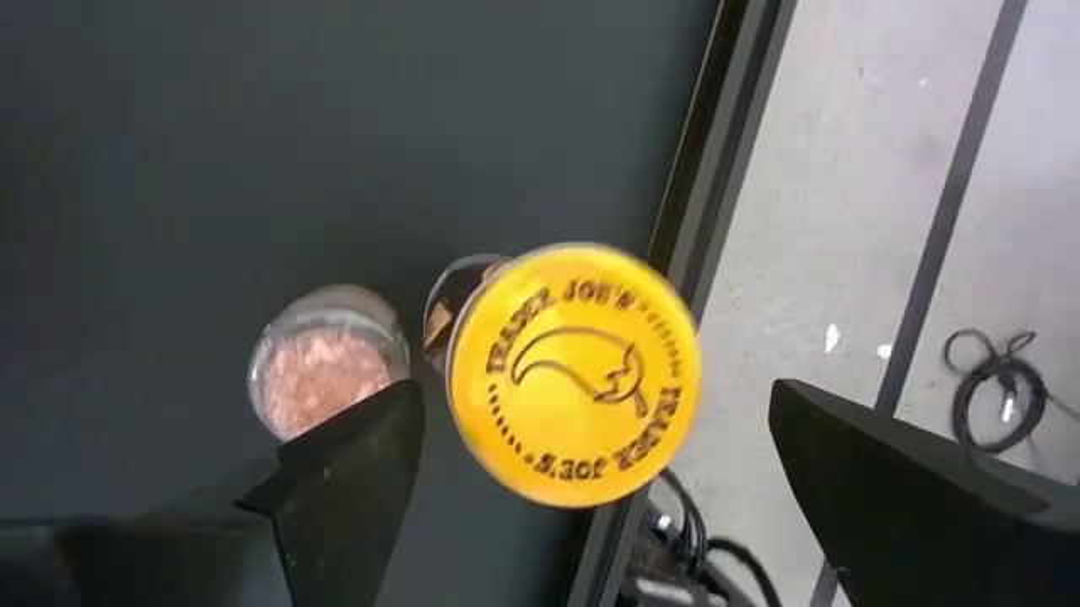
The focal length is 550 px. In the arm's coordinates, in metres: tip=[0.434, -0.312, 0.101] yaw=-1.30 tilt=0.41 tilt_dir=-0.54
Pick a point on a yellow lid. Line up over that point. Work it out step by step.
Yellow lid: at (576, 354)
Spot straight below the gripper: (594, 398)
Error right in the image ≈ -0.007 m
Error up in the image ≈ 0.010 m
Image right, in the arm's axes = (cos(yaw), sin(yaw)) = (cos(-1.30), sin(-1.30)) = (0.267, -0.964)
Image up, in the arm's axes = (-sin(yaw), cos(yaw)) = (0.964, 0.267)
Move = error right × image right + error up × image up = -0.007 × (0.267, -0.964) + 0.010 × (0.964, 0.267) = (0.008, 0.009) m
Goal = tip + move = (0.434, -0.312) + (0.008, 0.009) = (0.442, -0.303) m
Distance to move = √(0.008² + 0.009²) = 0.012 m
Already lined up (within 0.02 m)? 0.012 < 0.02, so yes
